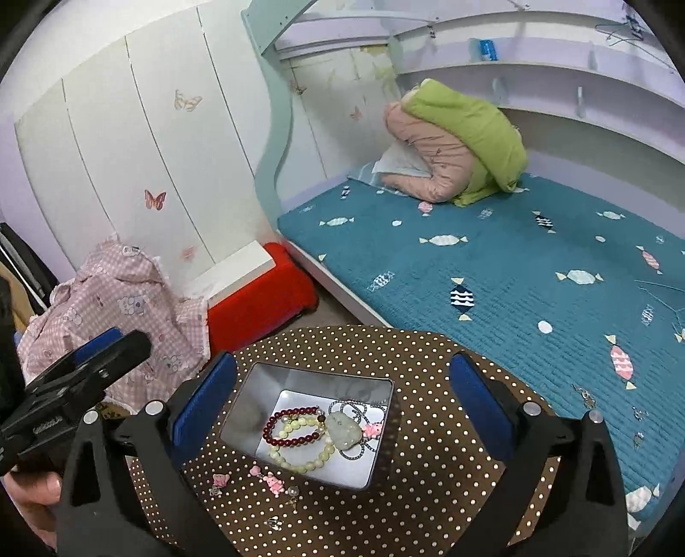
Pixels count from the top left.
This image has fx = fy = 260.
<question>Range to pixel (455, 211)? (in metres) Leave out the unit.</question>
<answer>1.000</answer>
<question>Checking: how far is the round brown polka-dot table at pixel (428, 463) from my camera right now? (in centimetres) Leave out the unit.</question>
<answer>18.7</answer>
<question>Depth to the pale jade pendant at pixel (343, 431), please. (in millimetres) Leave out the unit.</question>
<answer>220</answer>
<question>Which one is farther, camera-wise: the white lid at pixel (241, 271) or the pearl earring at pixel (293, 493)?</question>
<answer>white lid</answer>
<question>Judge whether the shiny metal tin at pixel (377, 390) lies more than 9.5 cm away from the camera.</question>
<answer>Yes.</answer>
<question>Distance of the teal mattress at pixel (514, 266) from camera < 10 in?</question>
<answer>No.</answer>
